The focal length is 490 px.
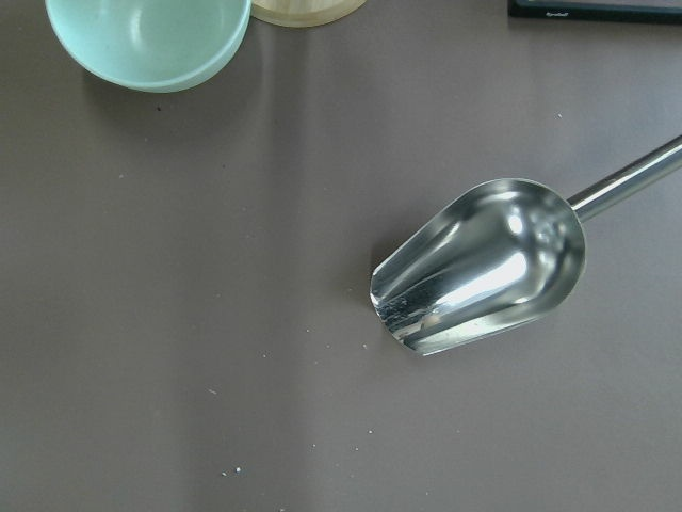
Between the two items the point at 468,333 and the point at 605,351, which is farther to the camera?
the point at 605,351

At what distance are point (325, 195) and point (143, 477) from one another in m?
0.25

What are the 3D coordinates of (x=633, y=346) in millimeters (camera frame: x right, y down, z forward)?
(216, 68, 365)

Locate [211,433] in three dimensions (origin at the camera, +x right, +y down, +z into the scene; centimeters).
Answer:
(-9.8, 13.4, 36.9)

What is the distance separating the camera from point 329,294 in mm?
370

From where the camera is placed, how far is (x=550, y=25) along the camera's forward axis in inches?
14.64

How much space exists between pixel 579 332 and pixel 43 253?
1.337 feet

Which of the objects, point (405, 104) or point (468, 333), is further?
point (405, 104)

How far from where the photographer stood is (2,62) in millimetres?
377

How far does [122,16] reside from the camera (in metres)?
0.37

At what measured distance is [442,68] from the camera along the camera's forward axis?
37.1 centimetres

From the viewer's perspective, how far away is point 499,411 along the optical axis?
36.7cm

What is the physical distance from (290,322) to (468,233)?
145mm

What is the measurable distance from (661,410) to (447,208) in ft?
0.73

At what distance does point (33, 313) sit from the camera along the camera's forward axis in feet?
1.22

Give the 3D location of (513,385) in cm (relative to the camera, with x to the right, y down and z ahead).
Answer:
(12.7, 9.8, 36.7)

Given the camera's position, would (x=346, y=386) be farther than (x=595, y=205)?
Yes

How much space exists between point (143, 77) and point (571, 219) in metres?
0.31

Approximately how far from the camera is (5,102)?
1.234ft

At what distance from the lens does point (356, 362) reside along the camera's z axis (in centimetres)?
36.9

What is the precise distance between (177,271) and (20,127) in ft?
0.54
